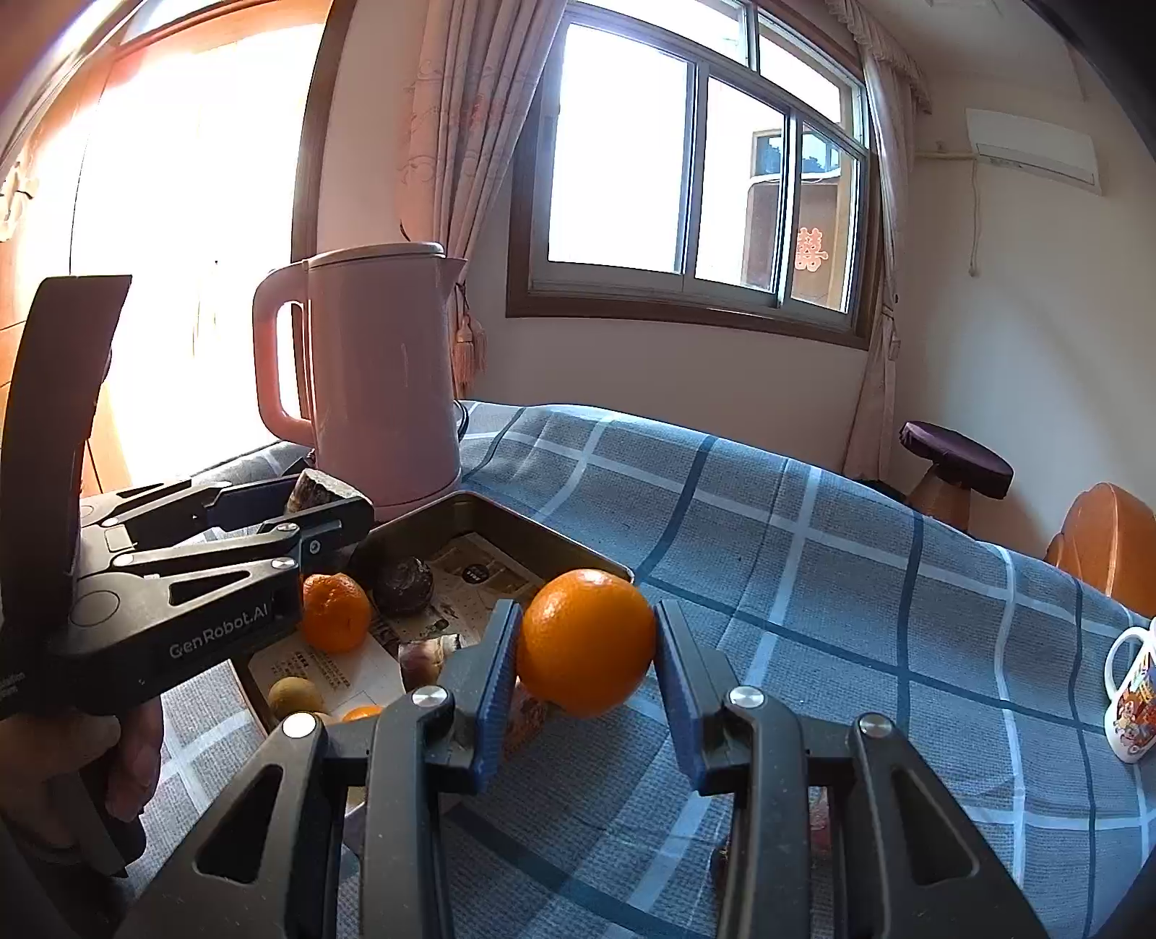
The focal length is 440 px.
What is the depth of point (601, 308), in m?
1.18
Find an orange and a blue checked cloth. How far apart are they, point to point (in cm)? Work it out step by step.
Orange: pixel (587, 627), depth ≈ 10.2 cm
Blue checked cloth: pixel (840, 601), depth ≈ 29.3 cm
Difference in the image plane ≈ 20.3 cm
Depth difference = 29.3 - 10.2 = 19.1 cm
Distance = sqrt(difference in the image plane^2 + depth difference^2) = sqrt(20.3^2 + 19.1^2) = 27.9 cm
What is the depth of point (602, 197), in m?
1.12
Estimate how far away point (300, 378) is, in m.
0.92
